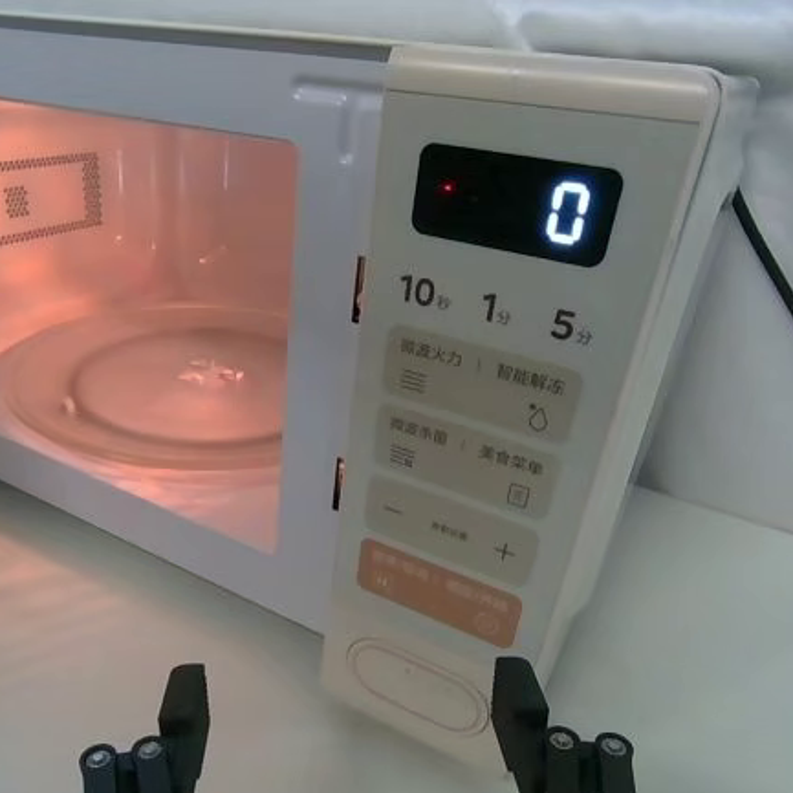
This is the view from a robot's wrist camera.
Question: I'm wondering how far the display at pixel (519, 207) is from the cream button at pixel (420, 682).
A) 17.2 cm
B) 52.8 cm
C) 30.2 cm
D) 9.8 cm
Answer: A

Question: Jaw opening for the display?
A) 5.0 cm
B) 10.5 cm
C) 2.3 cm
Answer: C

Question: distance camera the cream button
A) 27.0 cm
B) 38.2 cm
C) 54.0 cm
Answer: A

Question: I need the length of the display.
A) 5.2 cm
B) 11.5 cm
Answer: A

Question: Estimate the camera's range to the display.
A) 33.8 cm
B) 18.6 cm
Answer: B

